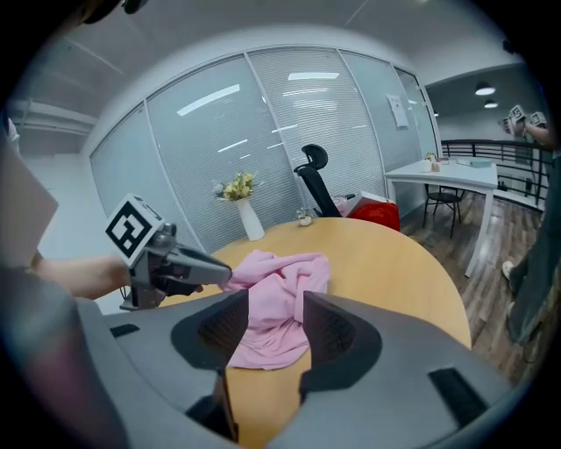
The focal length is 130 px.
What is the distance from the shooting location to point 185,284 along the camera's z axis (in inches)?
6.70

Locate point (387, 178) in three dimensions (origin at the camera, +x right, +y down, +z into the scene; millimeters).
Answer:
(1087, -480, 1046)

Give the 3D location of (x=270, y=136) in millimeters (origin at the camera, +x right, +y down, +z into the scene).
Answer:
(-60, -780, 1007)

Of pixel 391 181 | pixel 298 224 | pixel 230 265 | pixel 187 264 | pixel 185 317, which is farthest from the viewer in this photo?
pixel 391 181

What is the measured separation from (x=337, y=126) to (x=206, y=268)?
1.534m

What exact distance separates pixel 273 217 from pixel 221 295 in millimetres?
1142

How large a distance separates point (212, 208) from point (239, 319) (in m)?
1.188

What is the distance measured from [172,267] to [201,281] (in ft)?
0.142

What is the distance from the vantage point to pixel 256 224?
27.46 inches

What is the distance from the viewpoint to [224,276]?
184 millimetres

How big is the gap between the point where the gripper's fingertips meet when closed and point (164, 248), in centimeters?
15.4

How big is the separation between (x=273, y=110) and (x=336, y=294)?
135.5cm

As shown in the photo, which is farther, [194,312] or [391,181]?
[391,181]

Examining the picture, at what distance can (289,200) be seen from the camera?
1206 millimetres

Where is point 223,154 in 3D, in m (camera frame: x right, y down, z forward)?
(-0.461, -0.613, 0.996)

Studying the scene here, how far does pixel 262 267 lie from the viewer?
25.8cm

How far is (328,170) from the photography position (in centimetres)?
117.4

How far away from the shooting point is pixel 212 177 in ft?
3.410

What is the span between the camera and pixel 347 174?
120.8 centimetres

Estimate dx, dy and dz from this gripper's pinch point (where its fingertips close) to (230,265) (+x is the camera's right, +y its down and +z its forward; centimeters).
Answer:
(-19.9, 11.5, 43.9)

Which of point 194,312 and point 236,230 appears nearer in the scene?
point 194,312

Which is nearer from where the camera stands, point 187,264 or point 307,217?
point 187,264

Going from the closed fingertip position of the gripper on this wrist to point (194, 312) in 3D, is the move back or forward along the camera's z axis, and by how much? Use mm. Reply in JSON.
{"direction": "back", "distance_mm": 45}

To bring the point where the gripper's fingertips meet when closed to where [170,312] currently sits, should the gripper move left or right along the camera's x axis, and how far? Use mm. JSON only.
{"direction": "left", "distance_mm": 54}

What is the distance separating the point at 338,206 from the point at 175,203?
1401 millimetres

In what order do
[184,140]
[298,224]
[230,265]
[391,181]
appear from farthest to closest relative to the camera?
[391,181], [184,140], [298,224], [230,265]

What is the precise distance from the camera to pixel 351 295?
0.774ft
